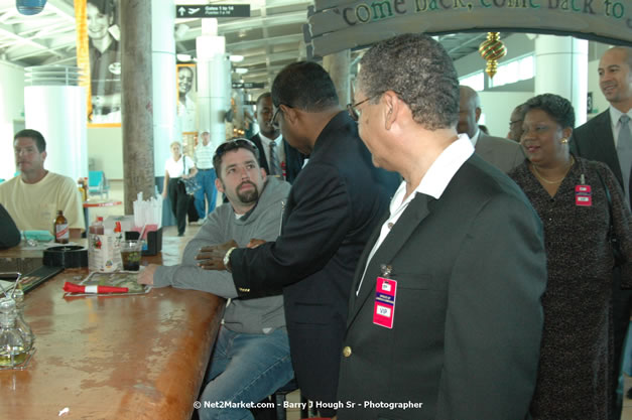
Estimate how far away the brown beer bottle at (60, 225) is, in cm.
327.7
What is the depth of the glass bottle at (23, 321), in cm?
148.8
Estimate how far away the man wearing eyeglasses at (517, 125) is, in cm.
482.4
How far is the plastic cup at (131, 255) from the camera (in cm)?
266.0
